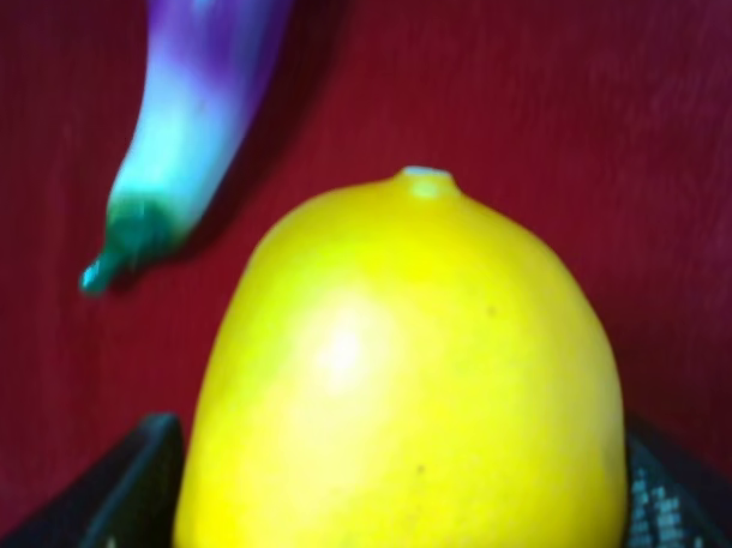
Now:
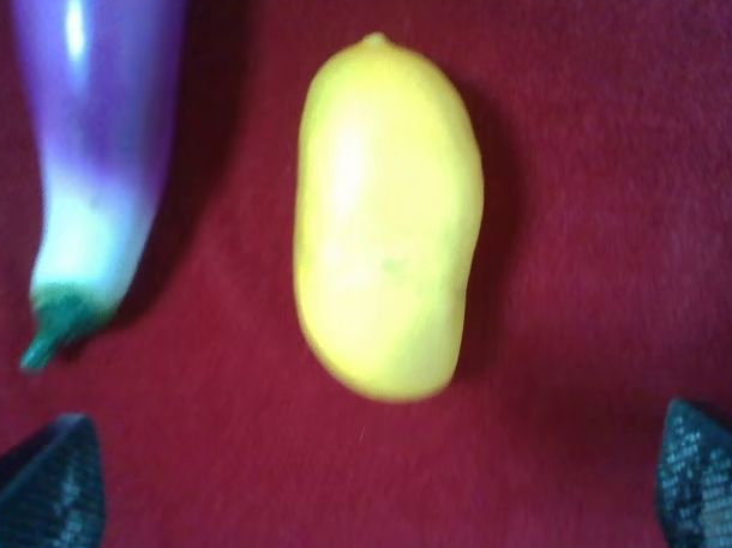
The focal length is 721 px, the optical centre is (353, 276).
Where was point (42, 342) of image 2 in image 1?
[108, 261]
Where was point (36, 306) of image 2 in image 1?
[112, 217]
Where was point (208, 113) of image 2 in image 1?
[306, 48]
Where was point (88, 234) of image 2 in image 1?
[182, 145]
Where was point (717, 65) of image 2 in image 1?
out of view
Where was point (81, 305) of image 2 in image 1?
[160, 221]
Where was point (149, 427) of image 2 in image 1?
[196, 371]
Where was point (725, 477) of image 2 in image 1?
on the gripper
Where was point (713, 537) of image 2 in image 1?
on the gripper
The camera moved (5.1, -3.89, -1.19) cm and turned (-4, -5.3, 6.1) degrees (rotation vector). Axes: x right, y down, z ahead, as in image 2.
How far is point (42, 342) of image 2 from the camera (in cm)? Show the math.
Same point in image 1: (108, 261)
Lens distortion: small
With the camera's turn undone = (108, 261) rotated by (4, 5.3, -6.1) degrees = (177, 234)
Disparity in x = 177 - 42 = 135 px
Pixels from centre = 177 - 353 = -176 px
Depth = (focal length * move right - pixels from centre * move ahead) / disparity = (721 * 5.1 - (-176) * (-1.19)) / 135 = (3677.1 - 209.44) / 135 = 3467.66 / 135 = 25.7 cm
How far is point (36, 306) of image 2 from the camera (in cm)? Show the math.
Same point in image 1: (112, 217)
Lens distortion: small
With the camera's turn undone = (112, 217) rotated by (4, 5.3, -6.1) degrees = (175, 190)
Disparity in x = 175 - 36 = 139 px
Pixels from centre = 175 - 353 = -178 px
Depth = (focal length * move right - pixels from centre * move ahead) / disparity = (721 * 5.1 - (-178) * (-1.19)) / 139 = (3677.1 - 211.82) / 139 = 3465.28 / 139 = 24.9 cm
